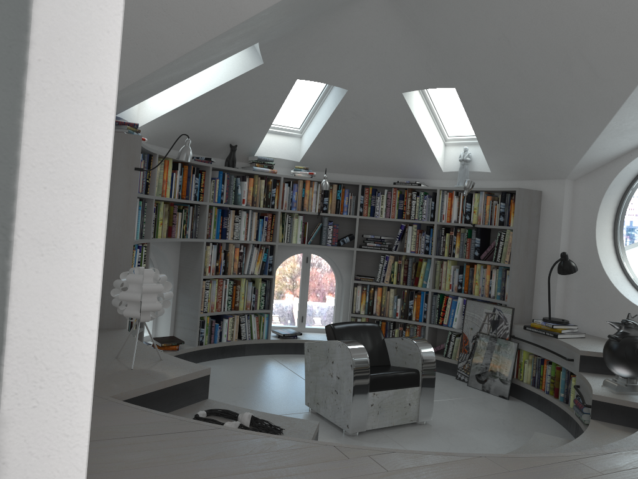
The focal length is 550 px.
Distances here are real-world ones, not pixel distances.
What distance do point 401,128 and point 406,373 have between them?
2786 mm

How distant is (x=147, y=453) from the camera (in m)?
1.93

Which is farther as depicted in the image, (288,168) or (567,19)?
(288,168)

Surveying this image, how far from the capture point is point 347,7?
15.4 ft

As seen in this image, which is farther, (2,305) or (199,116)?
(199,116)

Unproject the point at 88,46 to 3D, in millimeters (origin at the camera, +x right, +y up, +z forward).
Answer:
(-451, 344, 1078)

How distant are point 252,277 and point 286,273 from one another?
26.8 metres

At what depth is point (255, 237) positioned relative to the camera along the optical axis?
621 centimetres

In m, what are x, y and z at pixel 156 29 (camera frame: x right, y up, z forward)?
(-0.86, 1.03, 2.93)

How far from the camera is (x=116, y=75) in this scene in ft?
3.62

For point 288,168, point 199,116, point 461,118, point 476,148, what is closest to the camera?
point 199,116

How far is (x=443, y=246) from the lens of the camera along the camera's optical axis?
621cm

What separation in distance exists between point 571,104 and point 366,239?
295 centimetres

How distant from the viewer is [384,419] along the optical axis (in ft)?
13.7

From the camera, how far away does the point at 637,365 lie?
3791mm

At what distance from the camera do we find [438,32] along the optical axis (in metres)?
4.72

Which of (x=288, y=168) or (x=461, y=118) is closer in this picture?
(x=288, y=168)

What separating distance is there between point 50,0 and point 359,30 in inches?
168

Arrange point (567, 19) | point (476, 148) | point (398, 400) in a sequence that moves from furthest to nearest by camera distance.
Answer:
point (476, 148), point (398, 400), point (567, 19)

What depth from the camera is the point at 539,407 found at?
5.05m

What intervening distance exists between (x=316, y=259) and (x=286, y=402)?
28.9 metres

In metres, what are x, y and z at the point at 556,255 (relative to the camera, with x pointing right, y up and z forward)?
(2.35, -0.32, 5.48)

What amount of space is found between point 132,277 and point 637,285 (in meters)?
4.52
